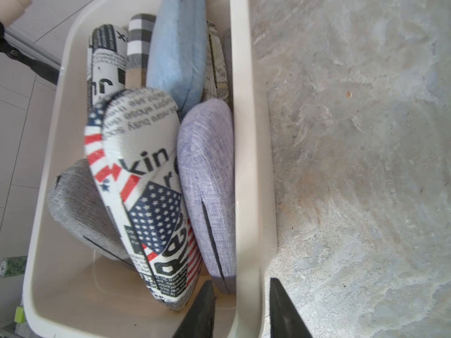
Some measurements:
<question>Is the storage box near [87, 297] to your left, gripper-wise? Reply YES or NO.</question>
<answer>YES.</answer>
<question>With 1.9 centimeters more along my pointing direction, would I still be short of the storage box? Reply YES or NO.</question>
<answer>YES.</answer>
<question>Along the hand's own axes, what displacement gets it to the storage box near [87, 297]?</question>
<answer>Left by 13.4 centimeters, then down by 7.2 centimeters, then forward by 4.2 centimeters.</answer>
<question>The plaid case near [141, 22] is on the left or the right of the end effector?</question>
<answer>Left.</answer>
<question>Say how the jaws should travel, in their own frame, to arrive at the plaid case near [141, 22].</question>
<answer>Left by 9.2 centimeters, then up by 13.1 centimeters, then forward by 15.5 centimeters.</answer>
